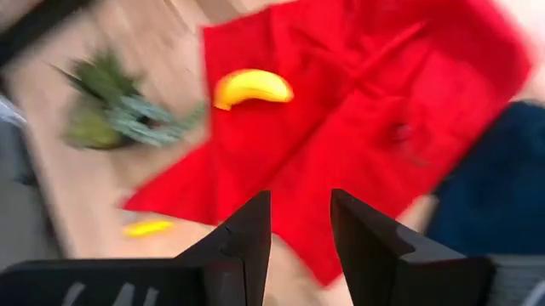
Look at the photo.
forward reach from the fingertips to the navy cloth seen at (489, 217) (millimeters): 144
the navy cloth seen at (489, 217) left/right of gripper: right
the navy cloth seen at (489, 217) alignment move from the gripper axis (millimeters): 206 right, 104 down
